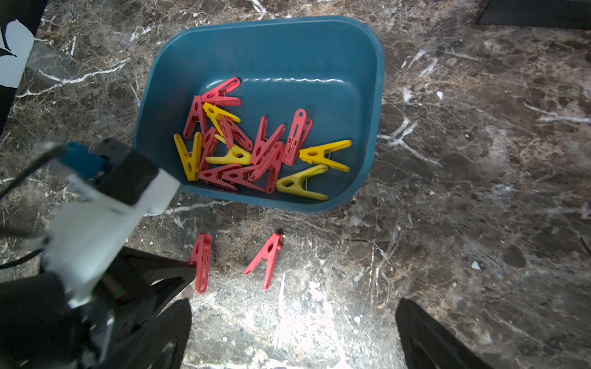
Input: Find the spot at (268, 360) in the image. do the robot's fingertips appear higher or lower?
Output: Higher.
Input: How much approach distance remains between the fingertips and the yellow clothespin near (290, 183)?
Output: Roughly 14.9 cm.
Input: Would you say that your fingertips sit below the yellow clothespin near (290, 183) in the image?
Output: Yes.
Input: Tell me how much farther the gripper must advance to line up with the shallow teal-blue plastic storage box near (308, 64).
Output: Roughly 20.2 cm.
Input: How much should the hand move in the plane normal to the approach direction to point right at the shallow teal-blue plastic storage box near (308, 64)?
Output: Right: 1.6 cm and up: 10.1 cm.
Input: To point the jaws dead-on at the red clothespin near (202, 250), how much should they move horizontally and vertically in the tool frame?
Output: Left: 9.7 cm and down: 6.5 cm.
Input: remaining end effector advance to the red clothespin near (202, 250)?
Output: Roughly 10.7 cm.
